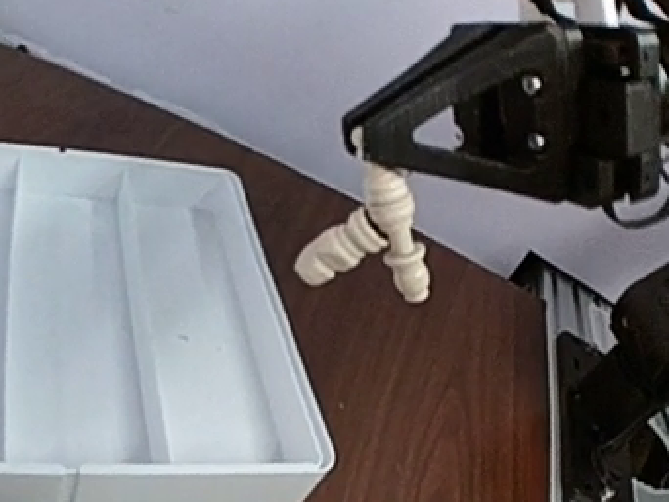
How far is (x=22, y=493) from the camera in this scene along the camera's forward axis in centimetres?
26.3

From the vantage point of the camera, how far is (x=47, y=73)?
61.5 cm

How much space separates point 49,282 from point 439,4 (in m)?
0.434

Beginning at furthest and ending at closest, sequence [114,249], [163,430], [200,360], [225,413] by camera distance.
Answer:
[114,249]
[200,360]
[225,413]
[163,430]

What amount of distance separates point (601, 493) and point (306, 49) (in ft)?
1.604

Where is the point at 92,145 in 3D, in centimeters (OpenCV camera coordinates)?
(-20.7, -9.6, 54.3)

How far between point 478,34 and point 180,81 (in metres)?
0.513

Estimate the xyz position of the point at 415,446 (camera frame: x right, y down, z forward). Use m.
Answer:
(0.055, 0.128, 0.421)

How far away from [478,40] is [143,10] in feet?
1.719

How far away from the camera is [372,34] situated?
0.629 metres

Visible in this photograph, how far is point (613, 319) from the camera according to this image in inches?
18.70

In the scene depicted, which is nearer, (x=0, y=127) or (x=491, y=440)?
(x=491, y=440)

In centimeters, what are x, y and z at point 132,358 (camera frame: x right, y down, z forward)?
(-12.1, 6.3, 37.7)

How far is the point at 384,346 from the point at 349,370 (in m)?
0.047

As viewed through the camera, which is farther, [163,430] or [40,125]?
[40,125]

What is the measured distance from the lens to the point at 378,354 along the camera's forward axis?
18.87 inches

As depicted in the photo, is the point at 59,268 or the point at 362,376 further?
the point at 362,376

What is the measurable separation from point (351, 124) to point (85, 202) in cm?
30.9

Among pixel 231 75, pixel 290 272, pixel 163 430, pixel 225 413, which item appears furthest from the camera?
pixel 231 75

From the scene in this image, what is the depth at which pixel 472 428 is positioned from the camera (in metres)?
0.458

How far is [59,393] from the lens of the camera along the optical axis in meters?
0.335

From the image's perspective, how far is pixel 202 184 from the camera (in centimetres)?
50.5

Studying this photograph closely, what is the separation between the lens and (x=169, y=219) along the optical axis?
494 millimetres
